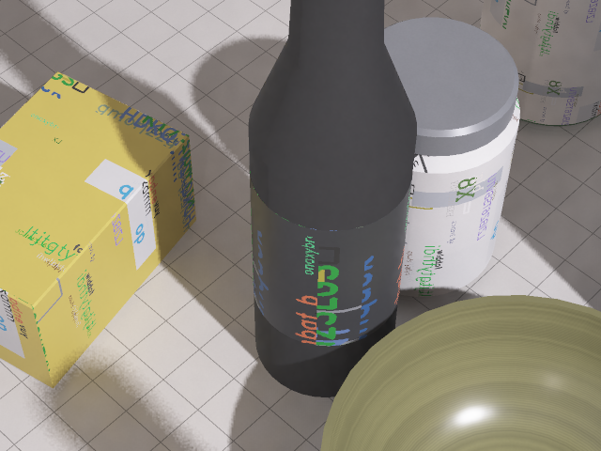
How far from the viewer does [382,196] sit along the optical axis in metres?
0.48

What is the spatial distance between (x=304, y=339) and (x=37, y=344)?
0.11 meters

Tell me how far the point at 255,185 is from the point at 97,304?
0.12 metres

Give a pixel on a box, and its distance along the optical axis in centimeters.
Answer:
(82, 219), 55.9 centimeters

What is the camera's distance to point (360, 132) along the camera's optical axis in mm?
460

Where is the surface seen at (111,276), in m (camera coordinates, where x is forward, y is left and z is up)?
(0.582, 0.080, -0.022)

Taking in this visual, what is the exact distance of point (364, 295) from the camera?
525 millimetres

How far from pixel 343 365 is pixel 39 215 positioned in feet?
0.45

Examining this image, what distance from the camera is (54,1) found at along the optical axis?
0.72 metres

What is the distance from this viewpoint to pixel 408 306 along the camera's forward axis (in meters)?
0.61

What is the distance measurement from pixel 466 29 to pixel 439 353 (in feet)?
0.43

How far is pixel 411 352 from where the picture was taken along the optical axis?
546mm

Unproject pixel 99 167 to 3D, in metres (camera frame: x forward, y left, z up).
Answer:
(0.576, 0.084, 0.024)

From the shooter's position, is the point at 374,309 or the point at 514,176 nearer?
the point at 374,309

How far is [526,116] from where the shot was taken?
0.67 m

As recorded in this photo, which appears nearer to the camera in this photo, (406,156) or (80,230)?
(406,156)

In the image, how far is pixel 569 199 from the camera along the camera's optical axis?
0.65 meters

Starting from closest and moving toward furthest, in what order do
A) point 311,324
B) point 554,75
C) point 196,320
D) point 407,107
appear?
point 407,107 < point 311,324 < point 196,320 < point 554,75
